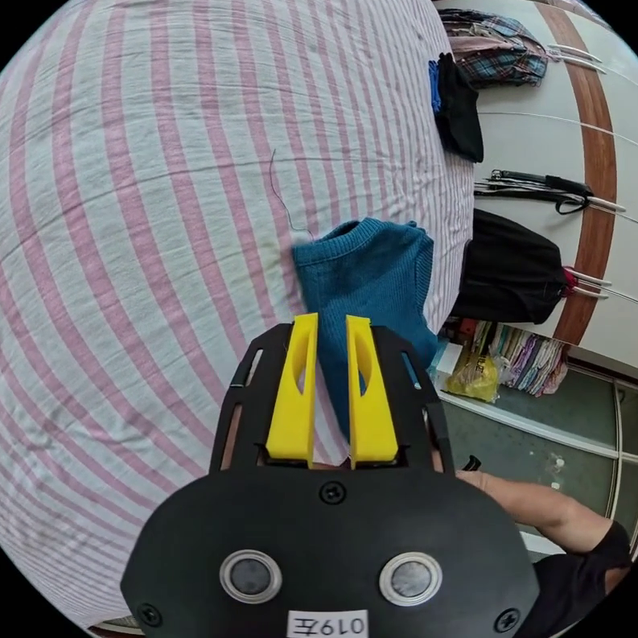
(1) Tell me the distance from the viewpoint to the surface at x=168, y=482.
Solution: Roughly 13.5 cm.
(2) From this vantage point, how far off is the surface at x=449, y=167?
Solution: Roughly 37.1 cm.
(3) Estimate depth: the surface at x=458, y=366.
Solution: Roughly 140.7 cm.
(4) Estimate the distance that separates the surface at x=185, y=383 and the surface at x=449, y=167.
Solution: Roughly 56.9 cm.
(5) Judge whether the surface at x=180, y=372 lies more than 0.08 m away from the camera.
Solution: Yep.
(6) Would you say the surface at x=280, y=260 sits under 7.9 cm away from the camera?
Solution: Nope.
